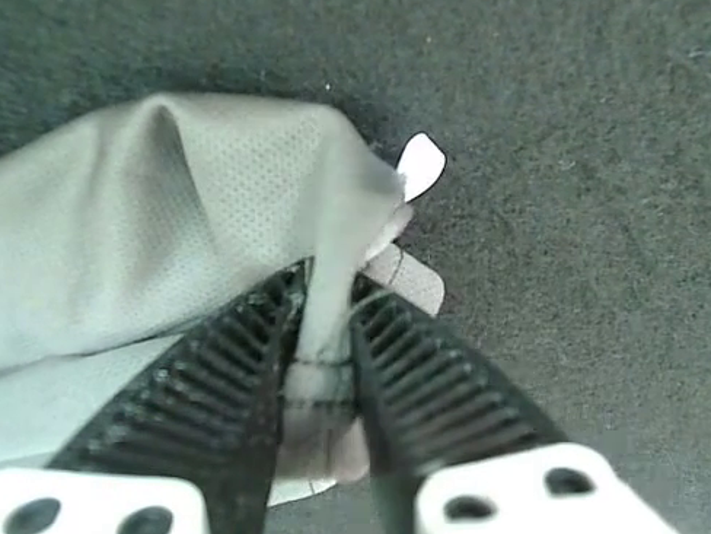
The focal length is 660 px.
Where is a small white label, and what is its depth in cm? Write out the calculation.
Location: (420, 165)
Edges: (403, 180), (437, 146)
Size in the image = √((437 - 403)² + (180 - 146)²) = 48 px
Physical size ≈ 1.1 cm
Depth = focal length · physical size / size in the image = 660 · 1.1 / 48 = 15.1 cm
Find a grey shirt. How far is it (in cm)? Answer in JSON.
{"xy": [147, 228], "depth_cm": 14.9}
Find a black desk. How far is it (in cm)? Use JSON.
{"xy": [612, 64], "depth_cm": 14.8}
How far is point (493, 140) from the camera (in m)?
0.154
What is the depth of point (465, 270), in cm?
17.1
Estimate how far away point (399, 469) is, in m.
0.094
